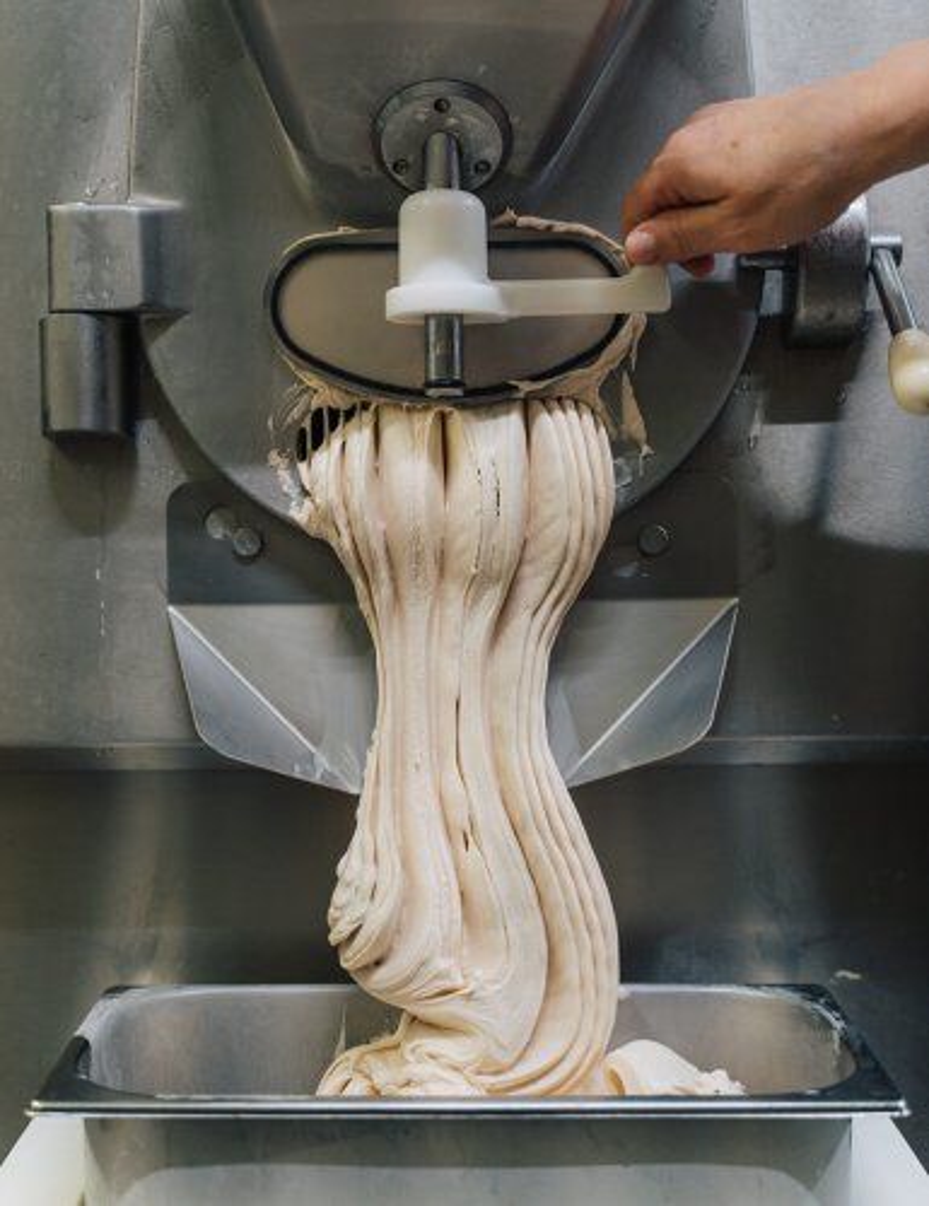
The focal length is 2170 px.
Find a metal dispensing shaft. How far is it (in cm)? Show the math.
Position in the image: (442, 322)
Endpoints: (442, 131), (445, 396)
Size in the image = √((445 − 442)² + (396 − 131)²) = 265 px
Real size ≈ 12.1 cm
Depth = focal length × real size / size in the image = 2170 × 12.1 / 265 = 99.1 cm
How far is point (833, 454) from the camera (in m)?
1.101
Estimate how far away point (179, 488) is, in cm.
109.8
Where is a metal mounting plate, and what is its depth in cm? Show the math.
Position in the image: (450, 119)
Endpoints: (375, 133), (507, 129)
Size in the image = √((507 − 375)² + (133 − 129)²) = 132 px
Real size ≈ 6.2 cm
Depth = focal length × real size / size in the image = 2170 × 6.2 / 132 = 101.9 cm
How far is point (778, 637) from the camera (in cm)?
110.3
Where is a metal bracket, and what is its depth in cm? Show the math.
Position in the image: (322, 645)
Endpoints: (177, 640), (732, 635)
Size in the image = √((732 − 177)² + (640 − 635)²) = 555 px
Real size ≈ 27.8 cm
Depth = focal length × real size / size in the image = 2170 × 27.8 / 555 = 108.7 cm
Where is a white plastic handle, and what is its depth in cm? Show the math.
Position in the image: (481, 297)
Endpoints: (401, 252), (669, 307)
Size in the image = √((669 − 401)² + (307 − 252)²) = 274 px
Real size ≈ 12.3 cm
Depth = focal length × real size / size in the image = 2170 × 12.3 / 274 = 97.4 cm
